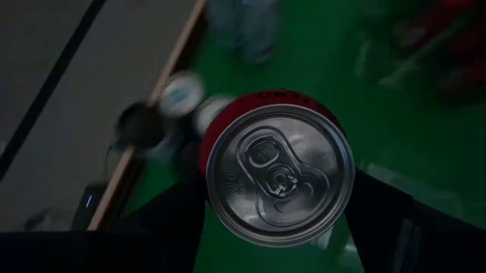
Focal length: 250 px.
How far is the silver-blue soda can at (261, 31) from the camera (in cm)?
37.1
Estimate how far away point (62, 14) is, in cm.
148.2
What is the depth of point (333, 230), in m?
0.378
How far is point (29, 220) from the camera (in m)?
1.203
